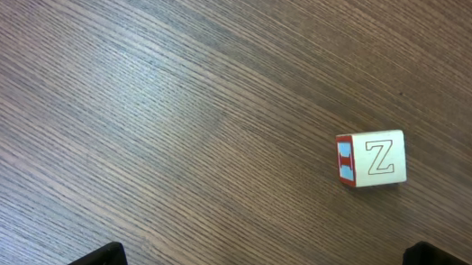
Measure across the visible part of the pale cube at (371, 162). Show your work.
Physical span ≈ 2.9 cm
Endpoints: (369, 133), (374, 185)
Apparent span = √((374 - 369)² + (185 - 133)²) = 52 px
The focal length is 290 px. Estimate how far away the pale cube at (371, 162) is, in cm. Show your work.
Distance from the camera = focal length · physical span / apparent span = 290 · 2.9 / 52 = 16.2 cm
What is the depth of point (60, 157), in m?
0.177
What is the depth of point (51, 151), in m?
0.177
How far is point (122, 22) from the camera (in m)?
0.178
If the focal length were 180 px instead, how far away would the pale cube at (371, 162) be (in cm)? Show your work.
Distance from the camera = focal length · physical span / apparent span = 180 · 2.9 / 52 = 10.0 cm
